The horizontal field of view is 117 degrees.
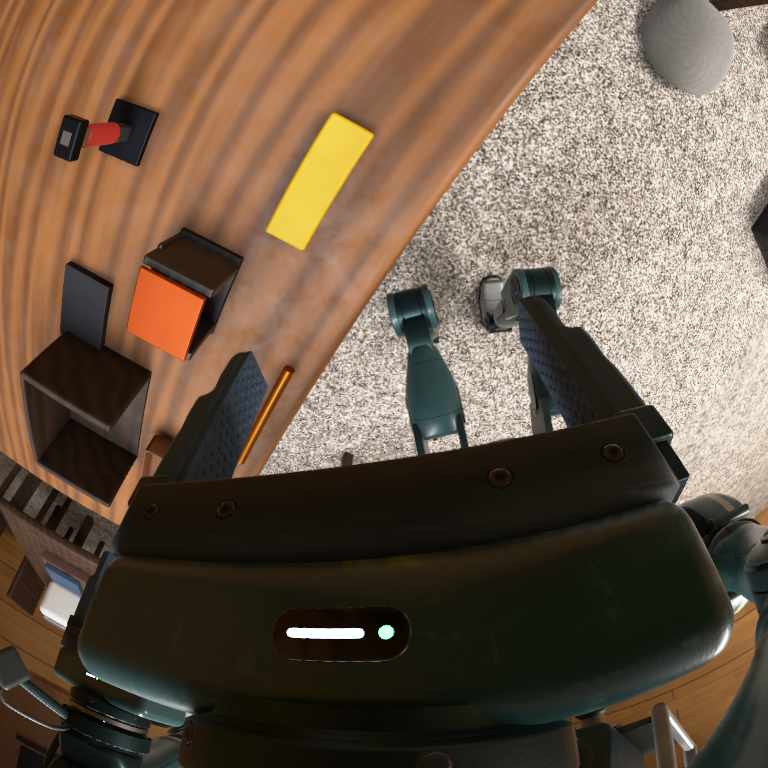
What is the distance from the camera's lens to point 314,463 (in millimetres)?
1732

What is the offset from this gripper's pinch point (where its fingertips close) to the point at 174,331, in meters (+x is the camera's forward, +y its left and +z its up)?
(0.203, 0.223, 0.039)

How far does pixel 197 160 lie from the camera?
1.103ft

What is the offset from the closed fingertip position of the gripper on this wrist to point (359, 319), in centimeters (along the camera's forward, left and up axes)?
(114.9, 8.6, 20.9)

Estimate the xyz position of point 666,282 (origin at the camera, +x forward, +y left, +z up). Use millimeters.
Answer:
(1168, -1127, 405)

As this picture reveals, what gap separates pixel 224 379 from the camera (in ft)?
0.447

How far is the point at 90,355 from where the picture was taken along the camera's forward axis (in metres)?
0.445

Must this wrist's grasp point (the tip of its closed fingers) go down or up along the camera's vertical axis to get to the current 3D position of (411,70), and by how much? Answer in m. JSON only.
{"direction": "up", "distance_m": 0.301}

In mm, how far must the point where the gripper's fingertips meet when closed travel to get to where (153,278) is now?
299

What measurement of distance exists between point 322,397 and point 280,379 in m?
1.016

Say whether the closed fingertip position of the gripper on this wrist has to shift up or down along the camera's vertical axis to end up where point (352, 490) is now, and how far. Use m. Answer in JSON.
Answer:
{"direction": "down", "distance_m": 0.035}

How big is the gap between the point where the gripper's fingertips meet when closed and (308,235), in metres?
0.281

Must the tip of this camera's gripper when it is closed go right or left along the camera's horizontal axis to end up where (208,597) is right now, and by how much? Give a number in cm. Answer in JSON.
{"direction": "left", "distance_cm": 2.8}

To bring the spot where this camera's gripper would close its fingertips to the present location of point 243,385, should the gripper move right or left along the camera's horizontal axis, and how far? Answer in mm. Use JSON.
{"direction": "left", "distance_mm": 55}

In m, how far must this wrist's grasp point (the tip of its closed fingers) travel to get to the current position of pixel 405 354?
1.238

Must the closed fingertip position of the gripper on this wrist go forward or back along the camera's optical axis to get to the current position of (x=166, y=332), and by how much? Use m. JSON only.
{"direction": "forward", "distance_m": 0.203}

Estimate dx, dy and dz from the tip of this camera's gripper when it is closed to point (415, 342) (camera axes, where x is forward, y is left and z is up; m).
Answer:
(0.630, -0.066, 0.070)

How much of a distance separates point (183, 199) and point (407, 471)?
0.447m

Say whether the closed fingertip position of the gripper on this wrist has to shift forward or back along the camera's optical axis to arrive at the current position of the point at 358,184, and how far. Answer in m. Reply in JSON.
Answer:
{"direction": "forward", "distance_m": 0.211}

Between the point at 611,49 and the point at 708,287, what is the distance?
1044 mm
